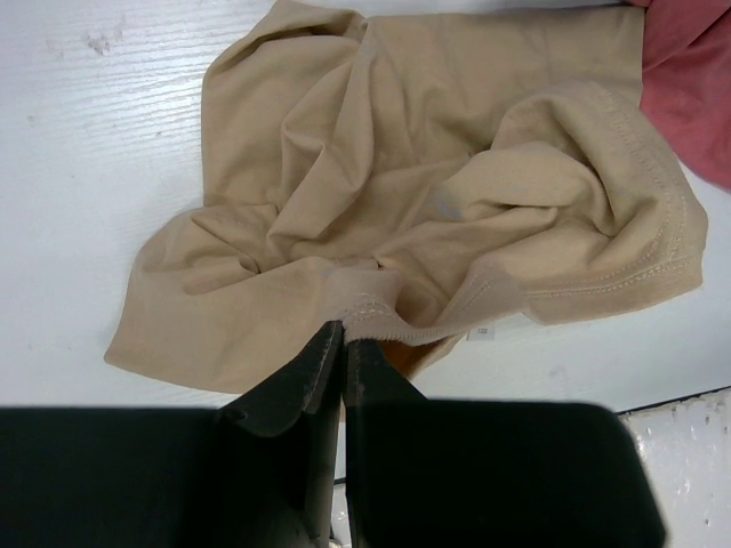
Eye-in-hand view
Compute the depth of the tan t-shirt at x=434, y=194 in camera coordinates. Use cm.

24.9 cm

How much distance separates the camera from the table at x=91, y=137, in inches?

11.0 in

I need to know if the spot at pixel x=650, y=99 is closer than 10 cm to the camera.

Nope

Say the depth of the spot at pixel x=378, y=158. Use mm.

273 mm

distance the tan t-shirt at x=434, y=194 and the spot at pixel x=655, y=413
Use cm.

27.7 cm

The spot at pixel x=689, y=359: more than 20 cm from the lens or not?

Yep

